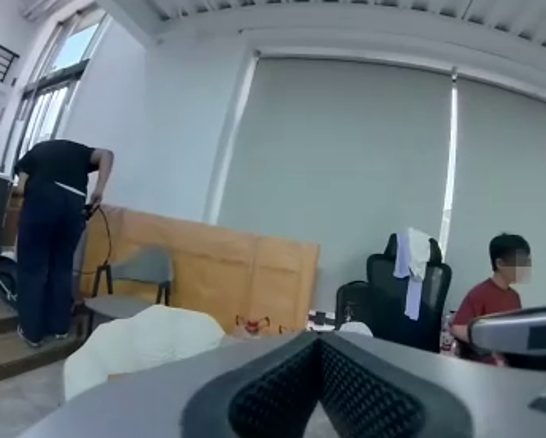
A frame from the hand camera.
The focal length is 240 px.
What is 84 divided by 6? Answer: 84 divided by 6 is 14.
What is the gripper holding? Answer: Nothing
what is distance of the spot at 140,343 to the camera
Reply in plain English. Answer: From the viewpoint of this photo, the spot at 140,343 is 1.05 m away.
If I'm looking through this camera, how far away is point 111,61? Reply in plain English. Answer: Point 111,61 appears at a camera distance of 2.37 m.
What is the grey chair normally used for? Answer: It is normally used for sitting on.
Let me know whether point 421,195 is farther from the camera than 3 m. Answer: No.
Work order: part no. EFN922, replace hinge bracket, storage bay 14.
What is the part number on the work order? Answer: The part number is EFN922.
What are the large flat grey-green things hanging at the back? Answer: Window blinds
